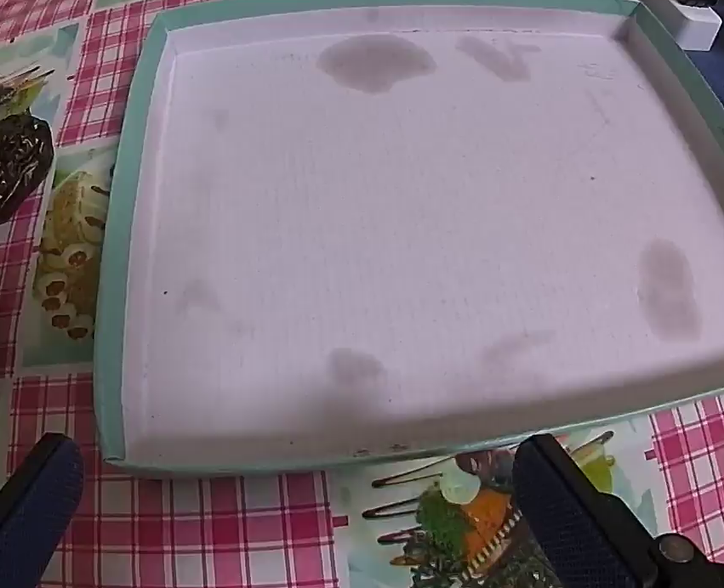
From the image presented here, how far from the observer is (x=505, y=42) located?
0.896 feet

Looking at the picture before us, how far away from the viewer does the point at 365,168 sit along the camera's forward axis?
0.225 m

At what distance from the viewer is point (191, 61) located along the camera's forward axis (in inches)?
10.19

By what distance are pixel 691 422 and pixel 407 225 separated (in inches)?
5.72

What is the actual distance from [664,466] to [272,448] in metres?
0.150

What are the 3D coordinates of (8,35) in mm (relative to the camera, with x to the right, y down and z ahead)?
(-250, -191, 280)

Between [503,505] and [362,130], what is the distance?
0.171 metres

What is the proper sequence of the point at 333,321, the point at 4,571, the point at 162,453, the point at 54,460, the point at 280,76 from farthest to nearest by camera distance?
the point at 280,76, the point at 333,321, the point at 162,453, the point at 54,460, the point at 4,571

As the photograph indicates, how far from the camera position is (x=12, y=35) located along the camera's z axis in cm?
28.0

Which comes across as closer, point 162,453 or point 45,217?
point 162,453

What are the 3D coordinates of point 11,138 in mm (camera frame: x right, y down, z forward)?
(-163, -74, 197)

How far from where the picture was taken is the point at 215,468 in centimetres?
14.6

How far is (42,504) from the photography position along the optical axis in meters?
0.077

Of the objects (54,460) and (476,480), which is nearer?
(54,460)

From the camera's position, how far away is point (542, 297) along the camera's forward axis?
19.9 cm

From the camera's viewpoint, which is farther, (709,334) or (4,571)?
(709,334)

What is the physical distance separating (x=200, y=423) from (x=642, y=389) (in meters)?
0.169

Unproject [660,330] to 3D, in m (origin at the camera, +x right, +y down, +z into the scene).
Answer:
(0.127, 0.015, 0.195)

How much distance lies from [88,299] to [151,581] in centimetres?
11.6

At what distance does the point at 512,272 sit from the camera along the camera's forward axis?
0.669 feet

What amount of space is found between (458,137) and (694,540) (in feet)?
0.669

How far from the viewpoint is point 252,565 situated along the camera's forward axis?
0.498 feet

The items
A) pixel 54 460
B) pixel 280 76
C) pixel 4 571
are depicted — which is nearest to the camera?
pixel 4 571
